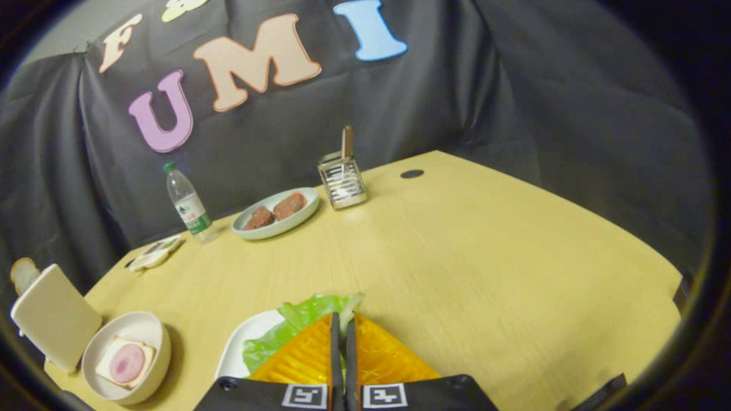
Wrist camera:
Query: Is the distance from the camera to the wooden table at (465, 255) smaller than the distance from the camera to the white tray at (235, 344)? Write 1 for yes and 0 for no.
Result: 0
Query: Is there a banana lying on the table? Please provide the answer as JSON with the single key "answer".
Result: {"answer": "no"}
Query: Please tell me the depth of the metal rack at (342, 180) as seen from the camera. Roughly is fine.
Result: 513 millimeters
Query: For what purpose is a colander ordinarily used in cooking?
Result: Draining liquid from food
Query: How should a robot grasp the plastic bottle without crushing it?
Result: Gently around its middle, keeping it upright
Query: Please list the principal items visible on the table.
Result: Bottle, dishes, meat-like pieces, metal utensil, lettuce, bread, white appliance
